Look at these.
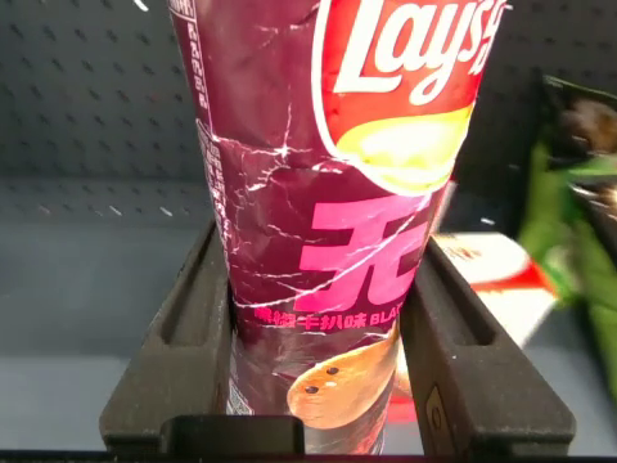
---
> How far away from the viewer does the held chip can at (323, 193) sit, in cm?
~6.7 cm.
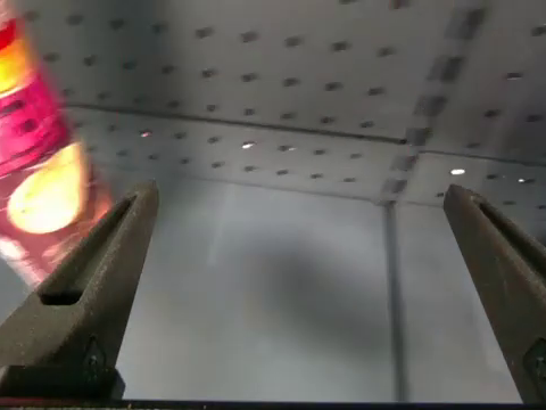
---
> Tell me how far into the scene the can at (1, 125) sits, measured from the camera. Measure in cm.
~14.8 cm.
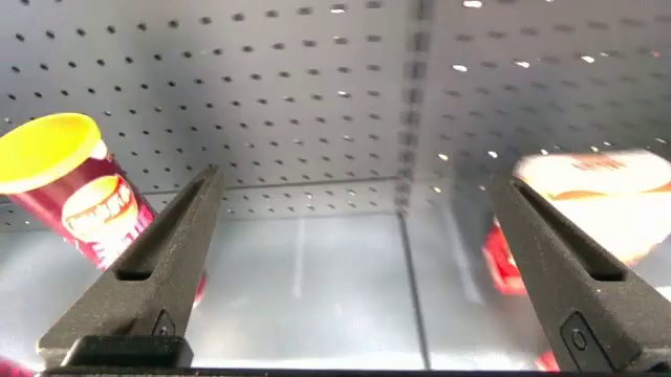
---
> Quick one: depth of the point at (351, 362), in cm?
~31.7 cm.
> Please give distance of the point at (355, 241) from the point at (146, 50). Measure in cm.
~28.1 cm.
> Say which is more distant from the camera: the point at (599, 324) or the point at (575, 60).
The point at (575, 60).
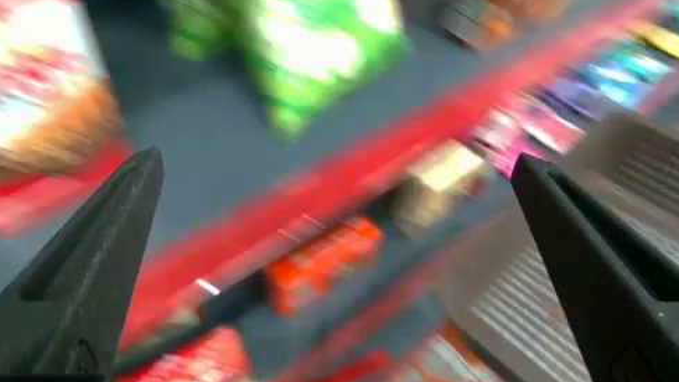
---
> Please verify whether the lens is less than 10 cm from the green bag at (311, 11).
No.
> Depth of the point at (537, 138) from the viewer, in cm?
~98.3 cm.
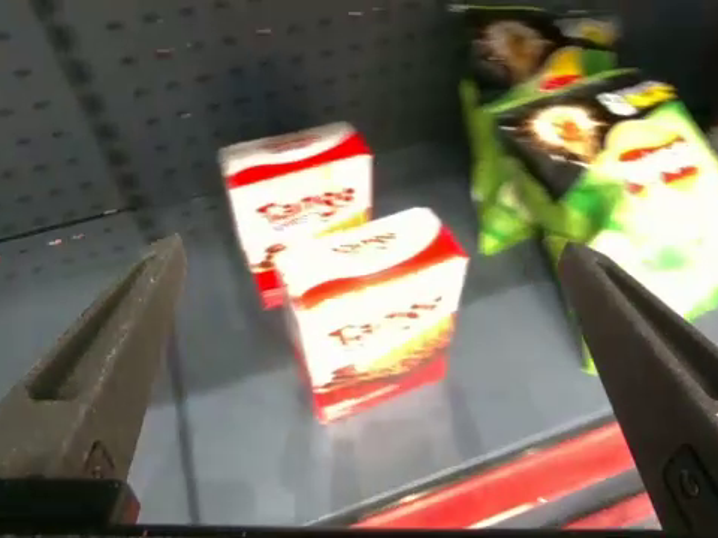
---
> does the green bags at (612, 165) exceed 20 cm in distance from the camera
Yes.
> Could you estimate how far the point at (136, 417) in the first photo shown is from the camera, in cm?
~6.6 cm.
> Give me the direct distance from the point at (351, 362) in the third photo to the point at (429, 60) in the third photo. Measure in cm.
~27.8 cm.
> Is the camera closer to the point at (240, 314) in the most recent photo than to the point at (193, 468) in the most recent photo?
No.
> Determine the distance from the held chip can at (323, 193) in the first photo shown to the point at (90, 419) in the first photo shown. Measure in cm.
~30.9 cm.
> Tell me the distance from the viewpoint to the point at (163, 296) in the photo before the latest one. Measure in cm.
~29.3 cm.
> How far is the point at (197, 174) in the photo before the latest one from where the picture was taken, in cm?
~33.3 cm.
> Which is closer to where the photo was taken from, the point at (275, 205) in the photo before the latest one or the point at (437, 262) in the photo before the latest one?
The point at (275, 205) in the photo before the latest one.
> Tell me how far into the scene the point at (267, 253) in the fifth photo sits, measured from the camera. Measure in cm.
~37.2 cm.
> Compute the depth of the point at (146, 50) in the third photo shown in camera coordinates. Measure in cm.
~28.4 cm.
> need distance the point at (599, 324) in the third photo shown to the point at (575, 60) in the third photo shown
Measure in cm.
~29.7 cm.
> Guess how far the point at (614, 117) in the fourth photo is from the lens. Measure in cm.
~47.2 cm.
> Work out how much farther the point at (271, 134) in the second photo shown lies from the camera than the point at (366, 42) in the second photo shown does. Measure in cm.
~5.9 cm.
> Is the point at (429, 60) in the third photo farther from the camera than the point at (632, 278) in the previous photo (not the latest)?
Yes.
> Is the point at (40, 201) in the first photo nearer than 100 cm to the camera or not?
Yes.
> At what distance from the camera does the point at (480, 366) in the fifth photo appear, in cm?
~38.7 cm.
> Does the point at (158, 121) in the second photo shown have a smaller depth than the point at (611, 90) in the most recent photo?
Yes.
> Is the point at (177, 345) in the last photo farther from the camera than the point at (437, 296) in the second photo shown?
Yes.
